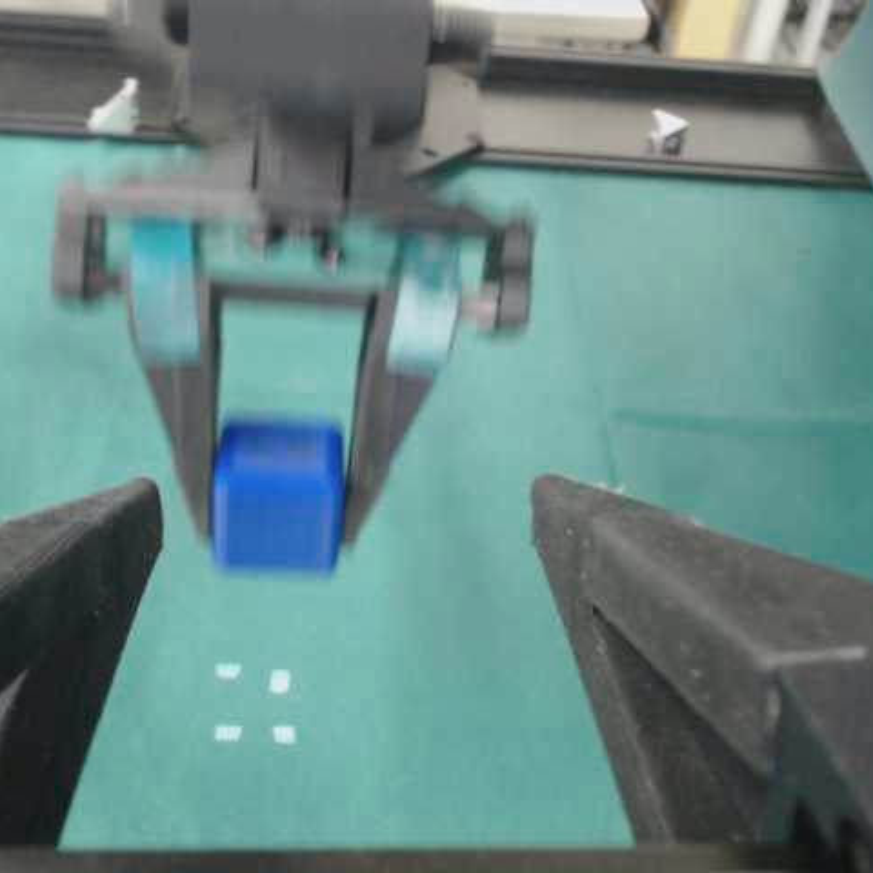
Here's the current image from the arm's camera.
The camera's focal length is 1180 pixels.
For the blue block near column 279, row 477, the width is 3.1 cm.
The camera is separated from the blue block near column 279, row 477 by 27.9 cm.
